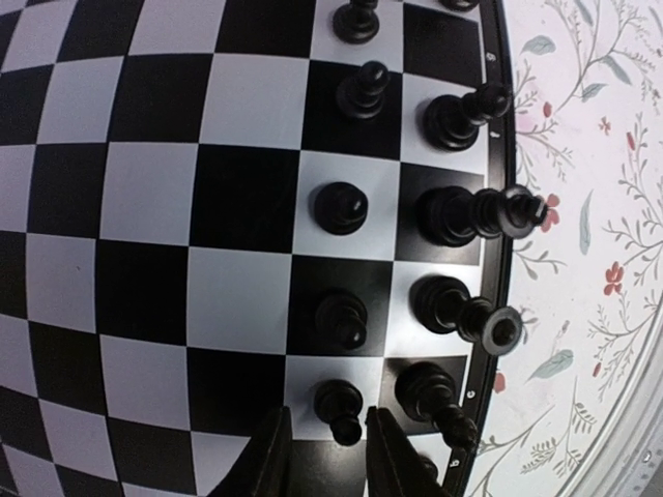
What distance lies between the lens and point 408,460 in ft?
0.212

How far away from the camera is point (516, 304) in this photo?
0.134 m

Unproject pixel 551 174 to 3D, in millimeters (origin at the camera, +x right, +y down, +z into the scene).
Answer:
(100, -31, 135)

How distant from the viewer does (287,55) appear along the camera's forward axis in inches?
4.05

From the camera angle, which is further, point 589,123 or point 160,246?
point 589,123

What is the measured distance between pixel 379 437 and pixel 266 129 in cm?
9.2

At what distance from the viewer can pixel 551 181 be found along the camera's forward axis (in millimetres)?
135

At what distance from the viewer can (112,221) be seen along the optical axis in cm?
9.8

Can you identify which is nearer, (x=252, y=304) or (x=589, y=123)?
(x=252, y=304)

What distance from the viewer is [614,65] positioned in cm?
14.1

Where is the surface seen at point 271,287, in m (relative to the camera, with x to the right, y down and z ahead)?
(-0.017, 0.013, 0.105)

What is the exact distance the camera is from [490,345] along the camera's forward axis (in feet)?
0.242

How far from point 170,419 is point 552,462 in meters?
0.192

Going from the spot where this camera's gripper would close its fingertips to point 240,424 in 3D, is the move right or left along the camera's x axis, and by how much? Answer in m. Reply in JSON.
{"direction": "left", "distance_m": 0.029}

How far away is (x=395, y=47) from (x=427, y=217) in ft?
0.197

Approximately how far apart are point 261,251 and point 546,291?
4.83 inches

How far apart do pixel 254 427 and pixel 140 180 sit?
0.288 feet

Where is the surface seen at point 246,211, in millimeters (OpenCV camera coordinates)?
(-25, -9, 103)

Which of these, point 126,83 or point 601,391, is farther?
point 601,391

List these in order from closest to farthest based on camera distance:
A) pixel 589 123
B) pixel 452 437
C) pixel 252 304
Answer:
pixel 452 437, pixel 252 304, pixel 589 123

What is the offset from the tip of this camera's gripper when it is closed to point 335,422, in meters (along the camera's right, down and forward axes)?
(0.002, 0.001, 0.002)

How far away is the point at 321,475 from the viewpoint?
10.9 centimetres

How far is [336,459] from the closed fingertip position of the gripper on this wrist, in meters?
0.029

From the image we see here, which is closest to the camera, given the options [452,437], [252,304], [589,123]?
[452,437]

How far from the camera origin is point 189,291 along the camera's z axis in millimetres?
101

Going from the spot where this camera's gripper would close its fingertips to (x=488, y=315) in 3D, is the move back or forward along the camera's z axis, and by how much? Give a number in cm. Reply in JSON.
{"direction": "back", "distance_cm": 1.7}

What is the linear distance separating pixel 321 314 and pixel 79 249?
0.082m
